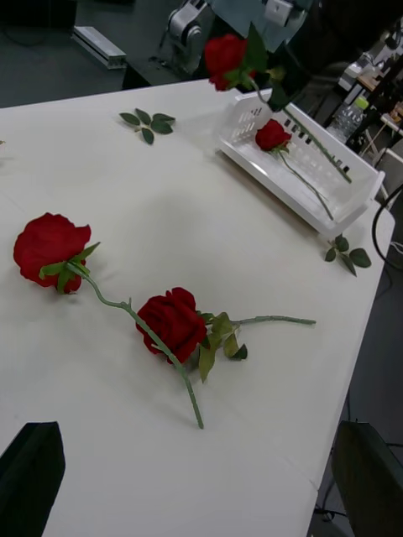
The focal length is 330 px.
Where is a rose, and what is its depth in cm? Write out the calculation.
Position in the image: (272, 135)
Endpoints: (262, 128), (279, 145)
Size in the image = sqrt((279 - 262)^2 + (145 - 128)^2) = 24 px
Real size: about 6.1 cm
Distance from the camera = focal length * real size / size in the image = 330 * 6.1 / 24 = 83.9 cm
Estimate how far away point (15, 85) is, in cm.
183.6
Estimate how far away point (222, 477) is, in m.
0.353
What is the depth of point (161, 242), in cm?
52.2
